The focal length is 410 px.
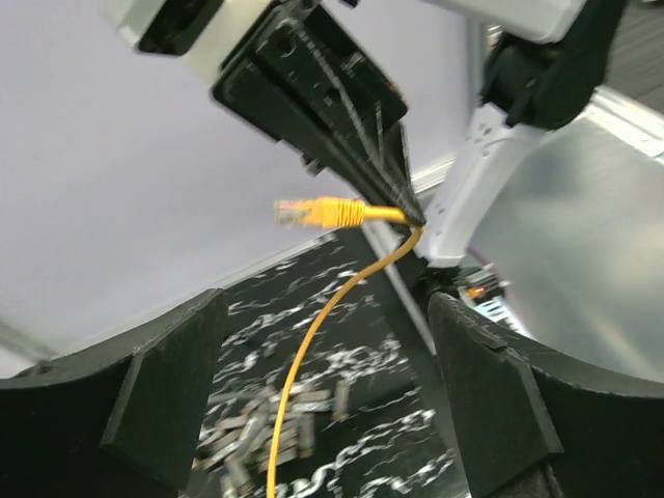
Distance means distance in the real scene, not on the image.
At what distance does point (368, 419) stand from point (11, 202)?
2.109 ft

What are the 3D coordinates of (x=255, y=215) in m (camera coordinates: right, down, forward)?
(-0.153, -0.073, 0.795)

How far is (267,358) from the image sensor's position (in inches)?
26.46

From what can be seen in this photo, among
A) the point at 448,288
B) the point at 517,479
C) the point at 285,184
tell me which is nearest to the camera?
the point at 517,479

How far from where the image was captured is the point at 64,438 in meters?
0.06

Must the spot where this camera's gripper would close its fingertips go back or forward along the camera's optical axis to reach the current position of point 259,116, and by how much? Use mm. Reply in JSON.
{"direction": "forward", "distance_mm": 65}

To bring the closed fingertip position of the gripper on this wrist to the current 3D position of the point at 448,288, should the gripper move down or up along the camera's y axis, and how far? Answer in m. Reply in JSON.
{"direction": "down", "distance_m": 0.030}

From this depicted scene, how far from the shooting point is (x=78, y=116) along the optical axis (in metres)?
0.58

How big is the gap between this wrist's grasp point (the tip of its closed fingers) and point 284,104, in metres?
0.12

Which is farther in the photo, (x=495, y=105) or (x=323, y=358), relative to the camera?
(x=323, y=358)

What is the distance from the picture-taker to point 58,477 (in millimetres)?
65

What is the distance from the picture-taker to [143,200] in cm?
69.9

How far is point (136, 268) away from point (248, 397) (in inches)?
14.05

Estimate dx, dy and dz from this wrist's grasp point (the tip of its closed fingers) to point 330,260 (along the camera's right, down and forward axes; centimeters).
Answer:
(-0.4, -0.4, 61.9)

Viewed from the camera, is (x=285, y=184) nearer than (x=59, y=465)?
No

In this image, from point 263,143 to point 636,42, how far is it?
2.46 metres

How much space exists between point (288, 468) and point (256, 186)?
472 mm

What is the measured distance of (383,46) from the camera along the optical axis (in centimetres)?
65.7

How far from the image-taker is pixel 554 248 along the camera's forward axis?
0.65 meters

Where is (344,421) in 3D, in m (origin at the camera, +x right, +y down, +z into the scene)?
(0.016, 0.239, 0.570)

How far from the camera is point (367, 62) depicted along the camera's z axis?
9.00 inches

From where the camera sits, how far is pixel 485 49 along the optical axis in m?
0.70

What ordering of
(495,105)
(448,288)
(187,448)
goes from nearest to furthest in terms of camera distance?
(187,448), (495,105), (448,288)

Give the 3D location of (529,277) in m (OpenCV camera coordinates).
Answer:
(0.305, 0.039, 0.627)

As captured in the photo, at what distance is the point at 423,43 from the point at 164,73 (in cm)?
41.8

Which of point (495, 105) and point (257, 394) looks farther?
point (257, 394)

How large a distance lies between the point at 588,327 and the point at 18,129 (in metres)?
0.85
